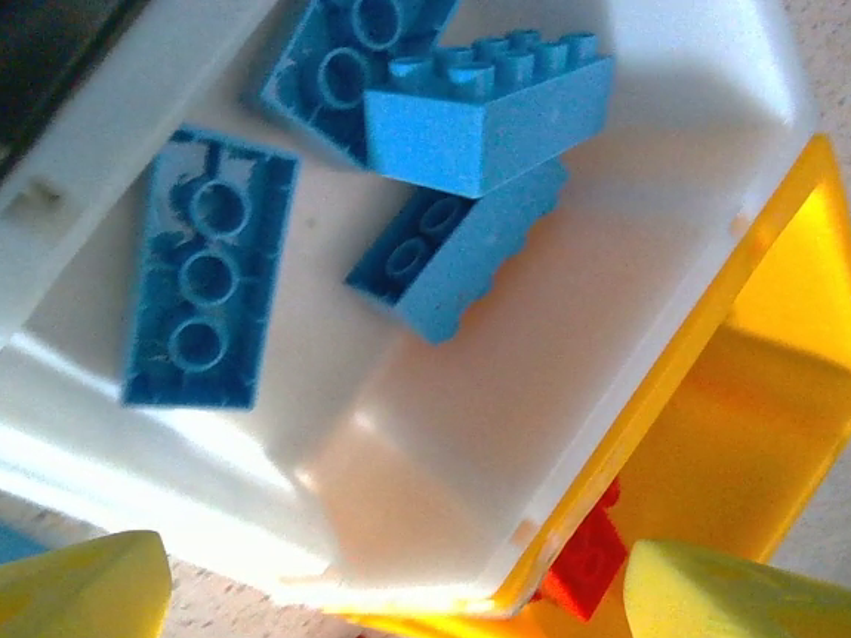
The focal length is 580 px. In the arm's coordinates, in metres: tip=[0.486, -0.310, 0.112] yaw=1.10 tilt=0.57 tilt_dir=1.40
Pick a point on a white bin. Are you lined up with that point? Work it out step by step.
White bin: at (506, 400)
Spot straight below the gripper: (234, 389)
Offset right in the image: about 0.056 m
Offset up in the image: about 0.004 m
Image right, in the arm's axes = (cos(yaw), sin(yaw)) = (cos(1.10), sin(1.10)) = (0.454, 0.891)
Image up, in the arm's axes = (-sin(yaw), cos(yaw)) = (-0.891, 0.454)
Move = offset right * image right + offset up * image up = 0.056 * (0.454, 0.891) + 0.004 * (-0.891, 0.454) = (0.022, 0.052) m
Goal = tip + move = (0.486, -0.310) + (0.022, 0.052) = (0.508, -0.258) m
Distance to move = sqrt(0.022^2 + 0.052^2) = 0.056 m
Lined up (within 0.02 m)? 0.056 >= 0.02, so no
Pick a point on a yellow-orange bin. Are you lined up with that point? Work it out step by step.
Yellow-orange bin: at (743, 415)
Spot straight below the gripper: (234, 389)
Offset right in the image: about 0.184 m
Offset up in the image: about -0.031 m
Image right, in the arm's axes = (cos(yaw), sin(yaw)) = (cos(1.10), sin(1.10)) = (0.454, 0.891)
Image up, in the arm's axes = (-sin(yaw), cos(yaw)) = (-0.891, 0.454)
Move = offset right * image right + offset up * image up = 0.184 * (0.454, 0.891) + (-0.031) * (-0.891, 0.454) = (0.111, 0.150) m
Goal = tip + move = (0.486, -0.310) + (0.111, 0.150) = (0.597, -0.160) m
Distance to move = sqrt(0.111^2 + 0.150^2) = 0.187 m
Lined up (within 0.02 m)? 0.187 >= 0.02, so no
